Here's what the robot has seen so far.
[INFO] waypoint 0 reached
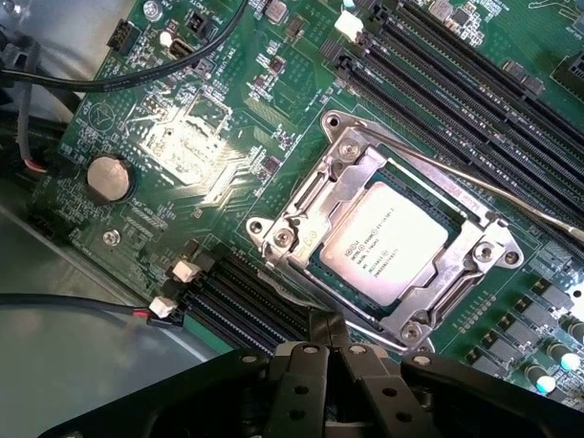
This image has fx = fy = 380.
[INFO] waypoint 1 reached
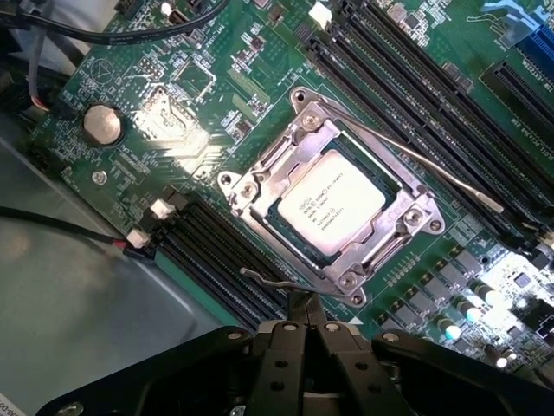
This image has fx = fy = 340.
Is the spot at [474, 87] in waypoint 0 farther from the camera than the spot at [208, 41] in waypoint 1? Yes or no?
no
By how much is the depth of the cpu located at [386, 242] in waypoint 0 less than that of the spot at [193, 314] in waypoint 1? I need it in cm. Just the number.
3.0
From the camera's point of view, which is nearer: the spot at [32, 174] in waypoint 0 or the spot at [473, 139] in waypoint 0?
spot at [473, 139] in waypoint 0
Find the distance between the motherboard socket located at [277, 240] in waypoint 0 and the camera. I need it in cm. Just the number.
16.1
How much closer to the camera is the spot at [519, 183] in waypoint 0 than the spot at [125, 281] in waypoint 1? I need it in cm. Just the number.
3.0
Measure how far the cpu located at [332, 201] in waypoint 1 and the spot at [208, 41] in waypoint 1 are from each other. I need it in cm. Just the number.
9.9
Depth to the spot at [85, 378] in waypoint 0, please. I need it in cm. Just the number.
17.3
